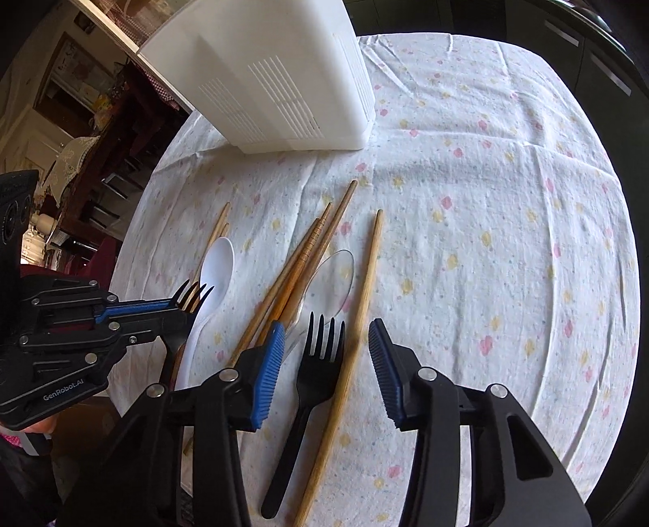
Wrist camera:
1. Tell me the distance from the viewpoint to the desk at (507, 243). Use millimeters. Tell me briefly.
From the viewpoint of this photo, the desk at (507, 243) is 119 mm away.
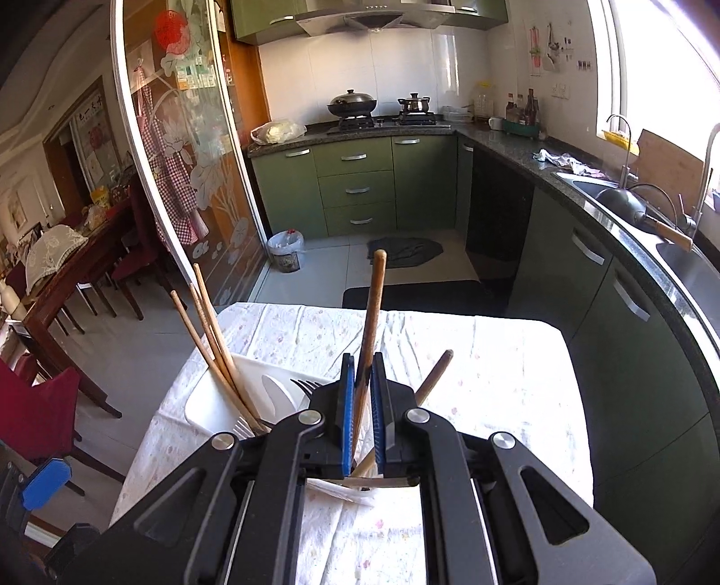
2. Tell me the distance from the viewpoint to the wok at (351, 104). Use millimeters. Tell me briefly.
From the viewpoint of this photo, the wok at (351, 104) is 1393 mm away.
